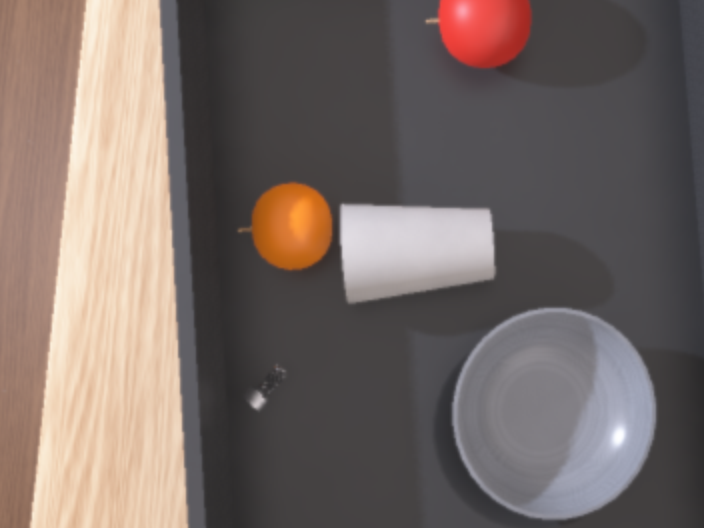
[request] Tell me how far into the scene the cup near x=413, y=249 sits, measured from the camera.
[reply] Approx. 35.9 in.
[request] From where this photo was taken, how far away is the bowl near x=555, y=413?
[reply] Approx. 37.2 in.
[request] How far away from the viewer does the spot at pixel x=223, y=63 sit?
[reply] Approx. 39.4 in.
[request] Give me the range from the camera to the spot at pixel x=61, y=69.
[reply] Approx. 68.6 in.
[request] Depth to the spot at pixel x=569, y=483, please.
[reply] Approx. 36.7 in.
[request] Please report the distance between the lens and the spot at pixel x=299, y=103.
[reply] Approx. 39.2 in.
